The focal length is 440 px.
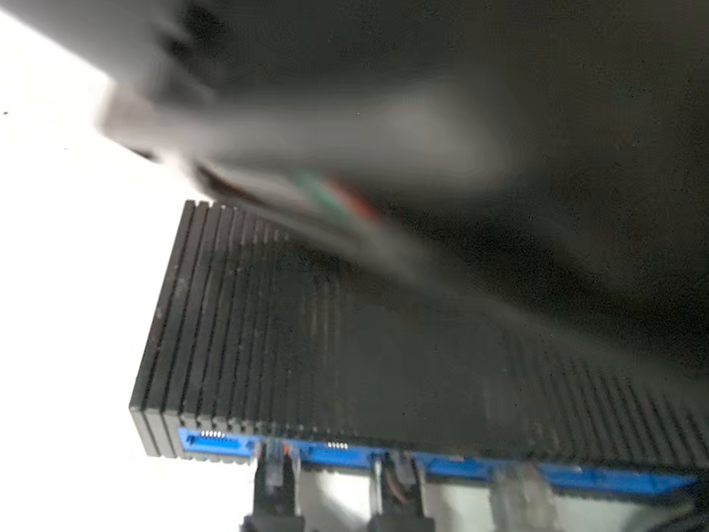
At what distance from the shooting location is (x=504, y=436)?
0.11 metres

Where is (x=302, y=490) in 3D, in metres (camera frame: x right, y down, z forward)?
(-0.014, 0.055, 0.110)

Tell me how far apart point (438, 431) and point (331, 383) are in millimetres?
26

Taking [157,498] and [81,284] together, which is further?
[81,284]

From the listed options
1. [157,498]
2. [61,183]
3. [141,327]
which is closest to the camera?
[157,498]

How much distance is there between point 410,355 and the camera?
4.59 inches

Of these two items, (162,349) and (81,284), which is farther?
(81,284)

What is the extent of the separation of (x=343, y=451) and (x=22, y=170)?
16.7cm

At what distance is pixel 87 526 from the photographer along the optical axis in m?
0.09

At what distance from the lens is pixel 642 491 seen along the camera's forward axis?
121mm

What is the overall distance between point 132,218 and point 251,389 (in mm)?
94

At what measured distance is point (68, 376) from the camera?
0.378 feet

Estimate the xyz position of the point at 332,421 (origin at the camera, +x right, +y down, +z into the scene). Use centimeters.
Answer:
(-0.5, 3.4, 10.0)

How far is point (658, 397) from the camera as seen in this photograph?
123mm

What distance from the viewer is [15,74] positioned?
0.669 feet

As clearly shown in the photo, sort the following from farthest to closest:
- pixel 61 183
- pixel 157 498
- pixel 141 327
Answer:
pixel 61 183 > pixel 141 327 > pixel 157 498

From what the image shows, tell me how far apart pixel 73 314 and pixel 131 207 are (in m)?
0.05

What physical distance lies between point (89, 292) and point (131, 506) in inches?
2.70

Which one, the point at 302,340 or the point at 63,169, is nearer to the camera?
the point at 302,340

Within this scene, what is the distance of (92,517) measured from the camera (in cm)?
9.5

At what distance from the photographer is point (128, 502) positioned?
99 millimetres

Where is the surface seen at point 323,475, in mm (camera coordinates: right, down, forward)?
(-9, 52, 114)

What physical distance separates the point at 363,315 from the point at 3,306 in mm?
115
